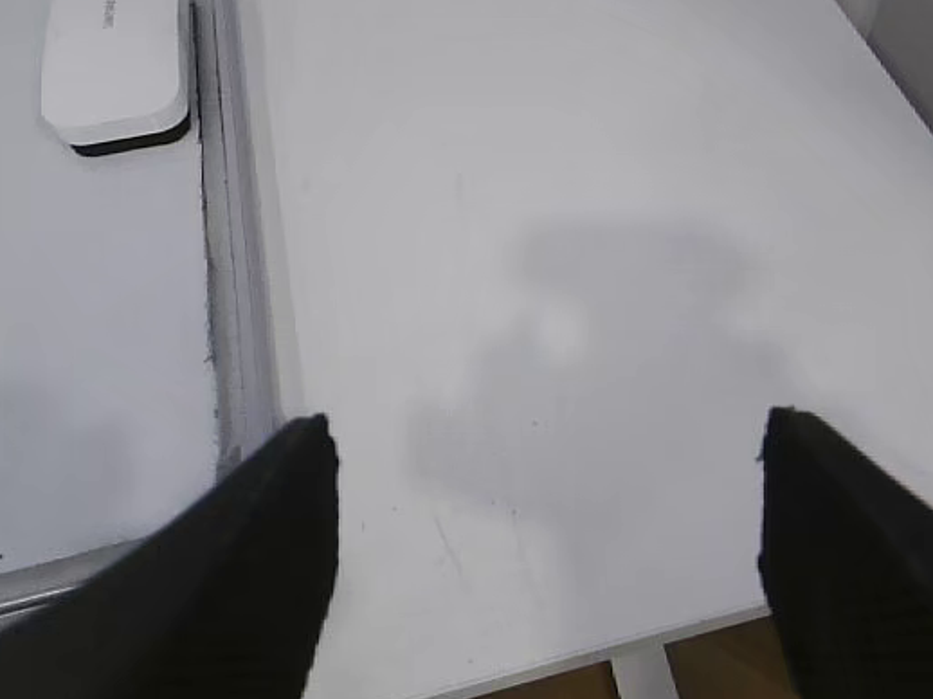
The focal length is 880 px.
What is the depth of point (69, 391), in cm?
34.1
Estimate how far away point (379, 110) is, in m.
0.443
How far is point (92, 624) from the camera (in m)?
0.073
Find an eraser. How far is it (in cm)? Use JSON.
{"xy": [112, 45], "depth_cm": 41.6}
